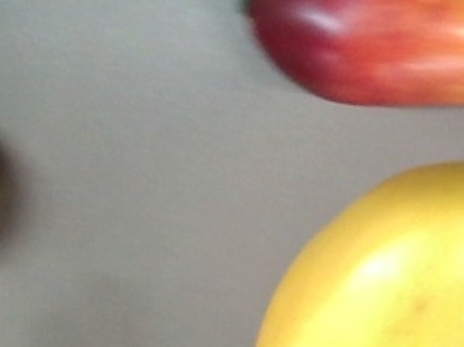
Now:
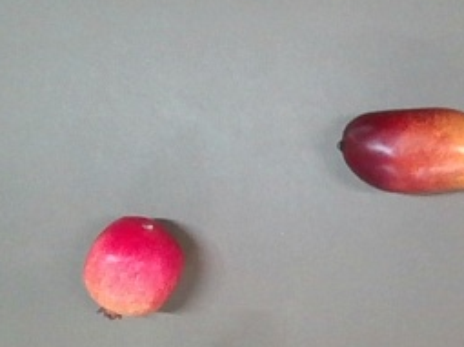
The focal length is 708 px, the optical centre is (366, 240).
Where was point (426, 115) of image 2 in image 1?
out of view
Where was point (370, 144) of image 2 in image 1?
[300, 9]
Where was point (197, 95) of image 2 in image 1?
out of view
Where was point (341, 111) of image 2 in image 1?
out of view
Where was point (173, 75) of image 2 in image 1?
out of view
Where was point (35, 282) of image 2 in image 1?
out of view
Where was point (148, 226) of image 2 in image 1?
out of view
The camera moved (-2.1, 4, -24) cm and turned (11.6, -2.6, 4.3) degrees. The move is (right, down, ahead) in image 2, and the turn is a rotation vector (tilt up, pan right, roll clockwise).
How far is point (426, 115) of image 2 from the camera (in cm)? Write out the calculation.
Match in image 1: out of view, so can't triangulate
Depth ≈ 52.6 cm
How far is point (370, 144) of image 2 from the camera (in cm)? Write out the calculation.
Match in image 1: (300, 9)
Lens distortion: small
Corrected for the turn = (300, 9) rotated by (-11.6, 2.6, -4.3) degrees = (323, 164)
Disparity in x = 323 − 370 = -47 px
Pixels from centre = 323 − 366 = -43 px
Depth = (focal length × move right − pixels from centre × move ahead) / disparity = (708 × (-2.1) − (-43) × (-24)) / (-47) = (-1486.8 − 1032) / (-47) = -2518.8 / (-47) = 53.6 cm
